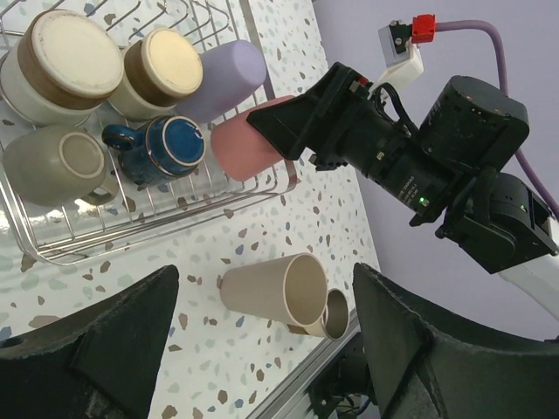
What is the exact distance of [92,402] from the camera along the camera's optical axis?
0.079 m

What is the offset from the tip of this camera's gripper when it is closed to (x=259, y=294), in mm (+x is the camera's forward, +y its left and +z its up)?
(257, 22, -73)

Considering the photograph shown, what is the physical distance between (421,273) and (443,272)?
5.0cm

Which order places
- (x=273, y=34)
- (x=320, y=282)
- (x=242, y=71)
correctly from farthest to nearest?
(x=273, y=34), (x=320, y=282), (x=242, y=71)

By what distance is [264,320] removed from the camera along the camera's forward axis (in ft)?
1.710

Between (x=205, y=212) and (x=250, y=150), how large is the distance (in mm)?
132

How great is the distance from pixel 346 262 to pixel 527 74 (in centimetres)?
48.8

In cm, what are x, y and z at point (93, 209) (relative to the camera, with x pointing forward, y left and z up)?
(35.8, 20.3, 0.2)

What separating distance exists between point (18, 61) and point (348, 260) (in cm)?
62.7

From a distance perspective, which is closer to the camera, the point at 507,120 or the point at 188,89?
the point at 507,120

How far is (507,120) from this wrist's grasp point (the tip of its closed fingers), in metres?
0.216

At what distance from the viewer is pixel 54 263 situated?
1.067 ft

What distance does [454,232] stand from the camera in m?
0.298

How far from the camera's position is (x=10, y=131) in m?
0.313

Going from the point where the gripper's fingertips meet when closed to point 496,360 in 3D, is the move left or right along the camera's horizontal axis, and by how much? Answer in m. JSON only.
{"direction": "right", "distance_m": 0.040}

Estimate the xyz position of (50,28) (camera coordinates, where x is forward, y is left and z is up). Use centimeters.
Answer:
(24.8, 17.3, 13.5)

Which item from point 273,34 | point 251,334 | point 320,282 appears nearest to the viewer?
point 320,282

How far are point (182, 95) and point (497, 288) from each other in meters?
0.732

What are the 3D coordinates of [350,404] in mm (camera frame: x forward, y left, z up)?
(632, -123, -360)

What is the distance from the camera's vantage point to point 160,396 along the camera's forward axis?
38.2 centimetres

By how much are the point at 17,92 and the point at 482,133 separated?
370 millimetres

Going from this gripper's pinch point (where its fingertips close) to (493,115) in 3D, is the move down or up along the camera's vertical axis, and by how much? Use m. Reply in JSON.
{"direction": "up", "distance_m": 0.094}

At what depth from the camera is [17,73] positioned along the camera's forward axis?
0.262 metres

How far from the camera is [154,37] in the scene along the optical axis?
0.315m

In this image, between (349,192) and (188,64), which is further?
(349,192)

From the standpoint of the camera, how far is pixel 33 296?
0.308 metres

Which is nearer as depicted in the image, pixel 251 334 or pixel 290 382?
pixel 251 334
